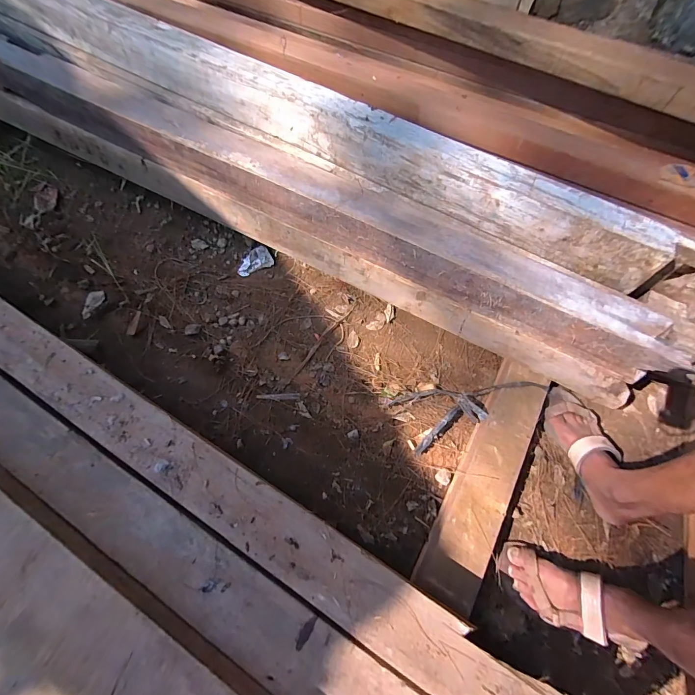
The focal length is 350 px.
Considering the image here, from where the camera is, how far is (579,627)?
1.970 feet

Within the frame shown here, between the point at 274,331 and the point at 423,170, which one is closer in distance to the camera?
the point at 423,170

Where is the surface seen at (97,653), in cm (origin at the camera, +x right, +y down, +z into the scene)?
(-31.0, 37.9, 45.6)

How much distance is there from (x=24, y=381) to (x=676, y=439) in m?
1.32

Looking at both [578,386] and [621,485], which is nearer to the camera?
[621,485]

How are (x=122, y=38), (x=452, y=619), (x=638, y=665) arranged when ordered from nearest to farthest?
1. (x=452, y=619)
2. (x=638, y=665)
3. (x=122, y=38)

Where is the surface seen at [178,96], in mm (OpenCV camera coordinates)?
(-393, -585, 805)

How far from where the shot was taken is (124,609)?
473 millimetres

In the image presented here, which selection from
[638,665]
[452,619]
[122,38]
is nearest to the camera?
[452,619]

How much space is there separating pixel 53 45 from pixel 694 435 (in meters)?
1.73

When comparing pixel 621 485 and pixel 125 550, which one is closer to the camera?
pixel 125 550

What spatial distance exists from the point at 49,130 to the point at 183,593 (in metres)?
1.17

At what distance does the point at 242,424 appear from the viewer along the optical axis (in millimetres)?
773

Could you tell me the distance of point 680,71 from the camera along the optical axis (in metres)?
0.57

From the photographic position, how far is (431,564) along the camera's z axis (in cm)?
62.8

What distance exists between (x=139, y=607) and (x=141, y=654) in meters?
0.05

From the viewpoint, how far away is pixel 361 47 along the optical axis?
83.0 cm

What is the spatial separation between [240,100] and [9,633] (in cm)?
95.3

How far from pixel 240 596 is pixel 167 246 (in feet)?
2.75

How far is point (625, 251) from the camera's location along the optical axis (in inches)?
23.28

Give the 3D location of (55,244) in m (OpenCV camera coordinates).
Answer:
(-0.768, -0.274, 0.926)

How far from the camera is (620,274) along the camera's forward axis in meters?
0.62

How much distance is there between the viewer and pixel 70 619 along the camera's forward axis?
18.38 inches
